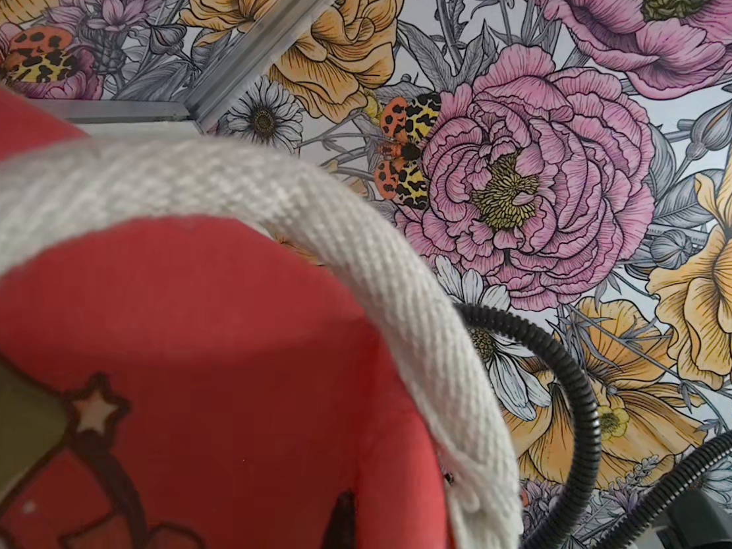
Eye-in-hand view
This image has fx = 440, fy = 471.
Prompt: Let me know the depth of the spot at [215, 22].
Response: 54.5 cm

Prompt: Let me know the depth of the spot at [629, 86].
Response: 56.9 cm

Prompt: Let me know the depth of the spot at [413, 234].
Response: 69.6 cm

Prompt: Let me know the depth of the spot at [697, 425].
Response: 68.1 cm

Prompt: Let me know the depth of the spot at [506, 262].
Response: 67.6 cm

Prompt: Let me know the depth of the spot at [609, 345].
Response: 67.6 cm

